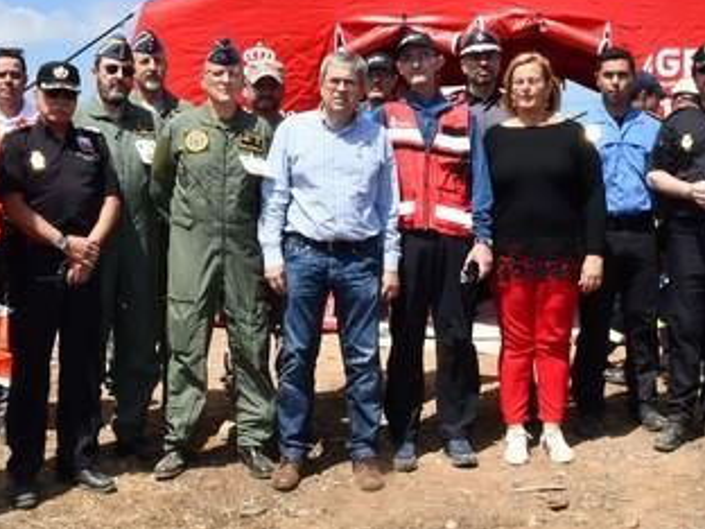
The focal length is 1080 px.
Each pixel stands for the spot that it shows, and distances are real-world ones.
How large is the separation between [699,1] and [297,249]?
430cm

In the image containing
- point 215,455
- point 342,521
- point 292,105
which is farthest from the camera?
point 292,105

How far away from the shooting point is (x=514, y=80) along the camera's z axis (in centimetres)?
467

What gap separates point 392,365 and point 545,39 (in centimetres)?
353

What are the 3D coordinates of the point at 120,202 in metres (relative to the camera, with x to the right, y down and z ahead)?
(-0.97, -0.26, 4.53)

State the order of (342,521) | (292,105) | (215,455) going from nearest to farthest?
(342,521) → (215,455) → (292,105)

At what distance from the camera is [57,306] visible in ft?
14.2

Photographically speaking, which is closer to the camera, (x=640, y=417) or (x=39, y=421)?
(x=39, y=421)

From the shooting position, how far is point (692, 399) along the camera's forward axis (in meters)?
5.15

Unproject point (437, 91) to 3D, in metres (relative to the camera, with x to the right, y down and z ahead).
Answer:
(0.38, -0.78, 4.85)

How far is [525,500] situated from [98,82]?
2574 millimetres

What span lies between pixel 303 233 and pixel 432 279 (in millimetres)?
653

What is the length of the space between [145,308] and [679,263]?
7.97ft

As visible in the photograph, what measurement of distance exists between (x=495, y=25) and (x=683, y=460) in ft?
11.6

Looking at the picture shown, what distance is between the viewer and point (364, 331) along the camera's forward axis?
4.59 m

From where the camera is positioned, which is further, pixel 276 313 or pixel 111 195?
pixel 276 313

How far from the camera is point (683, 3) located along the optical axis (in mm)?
7432

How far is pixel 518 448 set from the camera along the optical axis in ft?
16.0

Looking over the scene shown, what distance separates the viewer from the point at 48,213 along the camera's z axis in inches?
167

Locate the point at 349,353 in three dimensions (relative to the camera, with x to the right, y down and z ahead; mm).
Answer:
(-15, 378, 4640)

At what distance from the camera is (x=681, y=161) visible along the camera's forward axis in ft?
16.3

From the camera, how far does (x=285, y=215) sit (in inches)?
178
